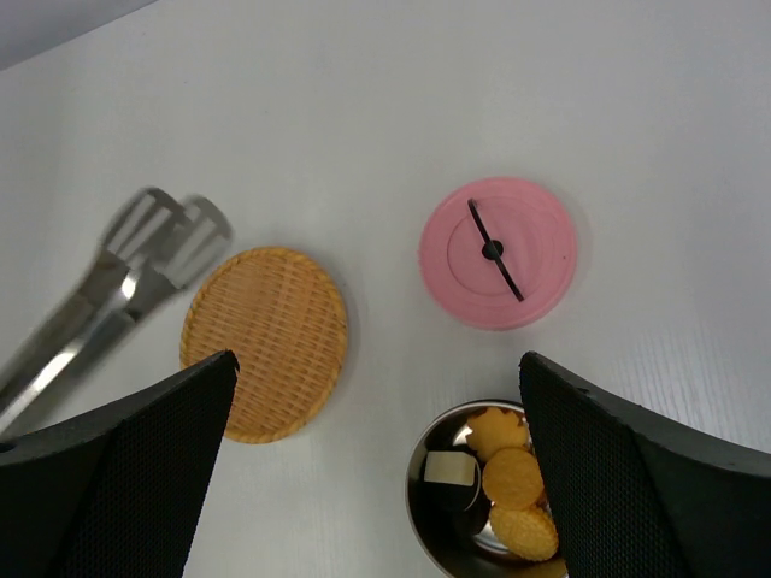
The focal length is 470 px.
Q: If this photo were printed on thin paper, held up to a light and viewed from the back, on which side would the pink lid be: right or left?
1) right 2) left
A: 2
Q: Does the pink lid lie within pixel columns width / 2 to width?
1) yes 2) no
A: 1
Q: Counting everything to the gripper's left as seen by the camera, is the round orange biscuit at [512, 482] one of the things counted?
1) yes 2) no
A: 2
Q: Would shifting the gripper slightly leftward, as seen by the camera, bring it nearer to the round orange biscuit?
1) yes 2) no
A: 2
